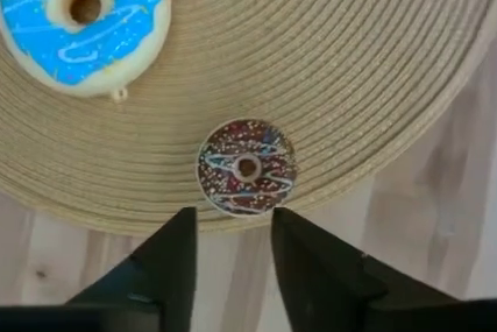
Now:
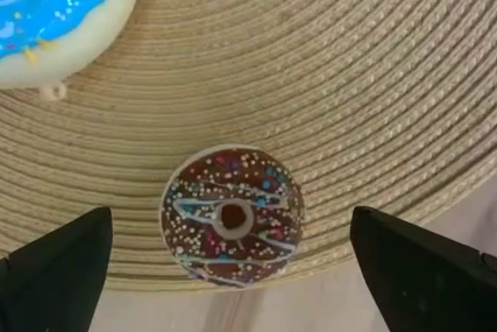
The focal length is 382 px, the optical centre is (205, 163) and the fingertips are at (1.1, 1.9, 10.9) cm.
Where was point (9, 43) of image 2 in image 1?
[95, 63]
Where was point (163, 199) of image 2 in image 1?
[198, 158]
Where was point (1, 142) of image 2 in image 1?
[84, 136]
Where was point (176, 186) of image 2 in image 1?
[206, 148]
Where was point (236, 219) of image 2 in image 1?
[249, 169]
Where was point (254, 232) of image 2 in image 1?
[262, 174]
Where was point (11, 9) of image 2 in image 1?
[95, 43]
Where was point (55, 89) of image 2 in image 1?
[120, 92]
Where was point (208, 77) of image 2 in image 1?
[220, 76]
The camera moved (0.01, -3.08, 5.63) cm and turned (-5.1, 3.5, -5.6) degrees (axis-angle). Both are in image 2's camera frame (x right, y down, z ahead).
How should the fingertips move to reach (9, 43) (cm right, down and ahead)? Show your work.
In image 1: (95, 63)
Lens distortion: small
With the camera's turn undone = (95, 63) rotated by (5.1, -3.5, 5.6) degrees = (78, 11)
Disparity in x = 78 − 9 = 69 px
Pixels from centre = 78 − 205 = -127 px
Depth = (focal length × move right − pixels from centre × move ahead) ÷ disparity = (382 × 0.01 − (-127) × 5.63) ÷ 69 = (3.82 − (-715.01)) ÷ 69 = 718.83 ÷ 69 = 10.4 cm
Right of the camera = (x − centre x) × depth ÷ focal length = (9 − 205) × 10.4 ÷ 382 = -5.3 cm
Down from the camera = (y − centre y) × depth ÷ focal length = (43 − 163) × 10.4 ÷ 382 = -3.3 cm
Offset = (right, down, depth) − fingertips = (-5.3, -3.3, 10.4) − (1.1, 1.9, 10.9) = (-6.4, -5.2, -0.5) cm
Would closing now pinch that exact spot? no
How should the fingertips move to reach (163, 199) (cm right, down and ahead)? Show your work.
In image 1: (198, 158)
Lens distortion: small
With the camera's turn undone = (198, 158) rotated by (5.1, -3.5, 5.6) degrees = (177, 122)
Disparity in y = 122 − 199 = -77 px
Pixels from centre = 122 − 163 = -41 px
Depth = (focal length × move down − pixels from centre × move ahead) ÷ disparity = (382 × (-3.08) − (-41) × 5.63) ÷ (-77) = (-1176.56 − (-230.83)) ÷ (-77) = -945.73 ÷ (-77) = 12.3 cm
Right of the camera = (x − centre x) × depth ÷ focal length = (163 − 205) × 12.3 ÷ 382 = -1.4 cm
Down from the camera = (y − centre y) × depth ÷ focal length = (199 − 163) × 12.3 ÷ 382 = 1.2 cm
Offset = (right, down, depth) − fingertips = (-1.4, 1.2, 12.3) − (1.1, 1.9, 10.9) = (-2.5, -0.7, 1.4) cm
Would closing now pinch that exact spot? no
